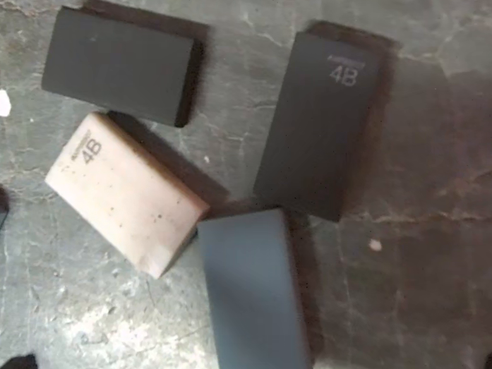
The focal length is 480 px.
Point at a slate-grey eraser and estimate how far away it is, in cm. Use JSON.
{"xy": [255, 300], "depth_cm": 13.0}
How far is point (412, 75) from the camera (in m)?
0.133
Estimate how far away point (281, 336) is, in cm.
12.8
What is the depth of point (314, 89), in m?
0.129
